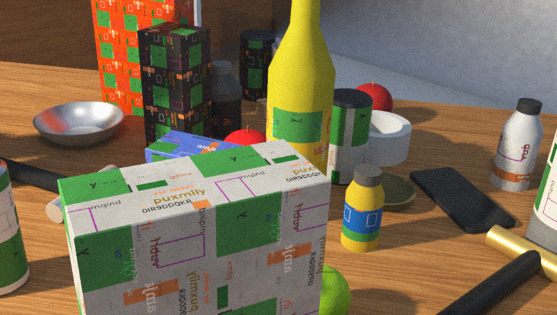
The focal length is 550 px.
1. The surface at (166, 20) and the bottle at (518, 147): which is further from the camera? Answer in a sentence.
Comparing the surface at (166, 20) with the bottle at (518, 147), the object at greater depth is the surface at (166, 20).
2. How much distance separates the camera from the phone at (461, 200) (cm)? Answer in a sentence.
In this image, the depth of the phone at (461, 200) is roughly 72.4 centimeters.
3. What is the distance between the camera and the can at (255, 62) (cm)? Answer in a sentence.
Relative to the camera, the can at (255, 62) sits at a depth of 99.0 centimeters.
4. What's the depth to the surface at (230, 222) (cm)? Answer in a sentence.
The range from the camera to the surface at (230, 222) is 31.4 centimeters.
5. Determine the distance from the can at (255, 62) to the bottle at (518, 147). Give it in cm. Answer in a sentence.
As the crow flies, the can at (255, 62) to the bottle at (518, 147) is 47.0 centimeters.
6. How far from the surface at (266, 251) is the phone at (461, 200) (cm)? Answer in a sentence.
Taking depth into account, the phone at (461, 200) and the surface at (266, 251) are 46.0 centimeters apart.
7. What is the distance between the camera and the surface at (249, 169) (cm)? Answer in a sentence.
In camera coordinates, the surface at (249, 169) has a depth of 34.3 centimeters.
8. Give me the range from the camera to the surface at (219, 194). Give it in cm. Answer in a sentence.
Looking through the camera, the surface at (219, 194) is about 31.6 centimeters away.
